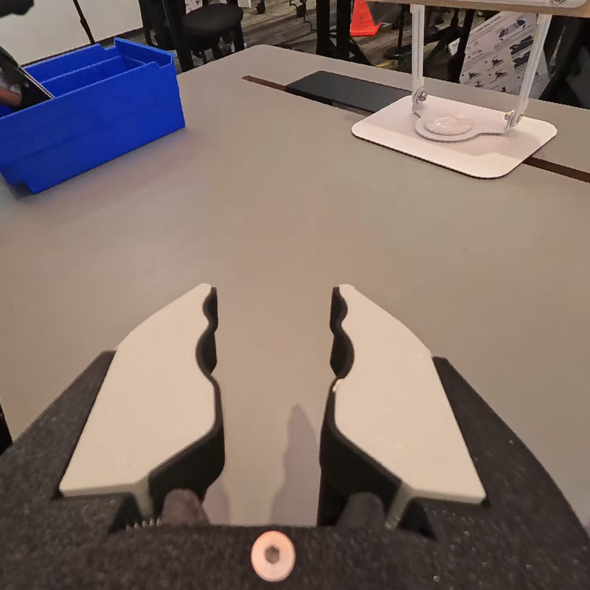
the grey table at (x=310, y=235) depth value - 38.6 centimetres.
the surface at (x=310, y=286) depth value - 33.5 centimetres.
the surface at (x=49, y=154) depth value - 48.1 centimetres.
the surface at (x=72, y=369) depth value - 28.9 centimetres.
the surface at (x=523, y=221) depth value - 37.2 centimetres.
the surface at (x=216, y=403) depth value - 7.5 centimetres.
